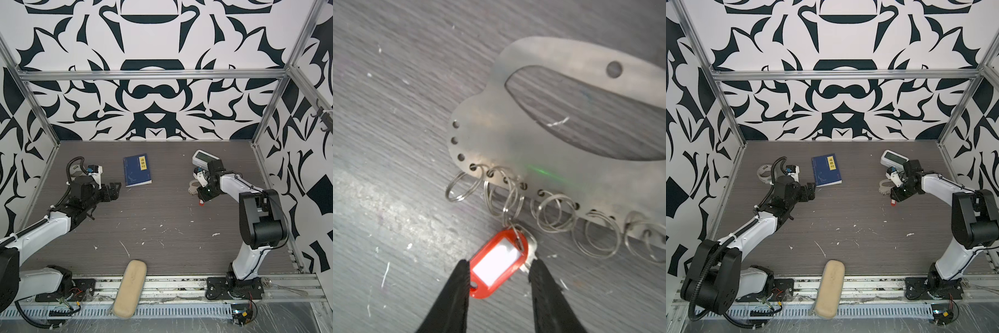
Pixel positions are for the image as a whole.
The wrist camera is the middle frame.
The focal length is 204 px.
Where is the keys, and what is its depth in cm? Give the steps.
Position in the image: (498, 263)
Opposite edges: (481, 249), (509, 278)
Size in the image = sqrt((509 - 481)^2 + (278 - 249)^2) = 40 px
Physical size: about 2.2 cm
Distance = focal length * physical size / size in the image = 204 * 2.2 / 40 = 11.2 cm
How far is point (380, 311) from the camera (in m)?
0.130
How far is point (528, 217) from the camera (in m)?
0.119
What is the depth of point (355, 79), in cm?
11.7
